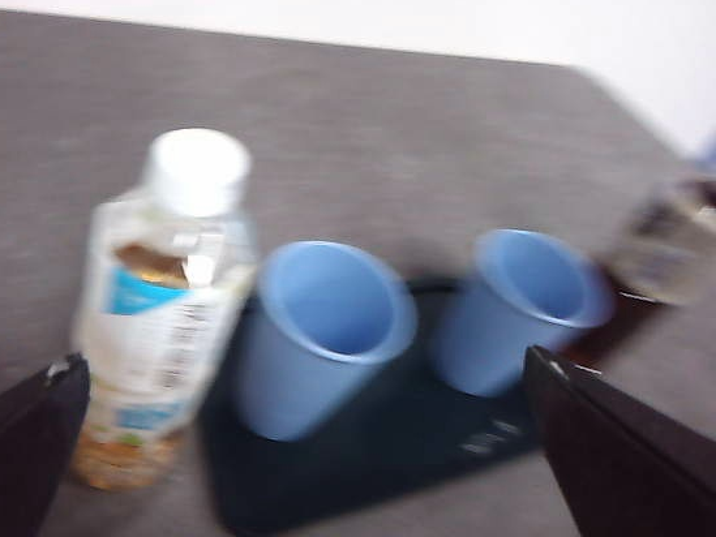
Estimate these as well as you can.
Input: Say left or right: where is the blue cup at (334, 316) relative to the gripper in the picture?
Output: right
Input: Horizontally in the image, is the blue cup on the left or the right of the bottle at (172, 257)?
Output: right
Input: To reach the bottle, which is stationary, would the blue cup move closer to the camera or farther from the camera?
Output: closer
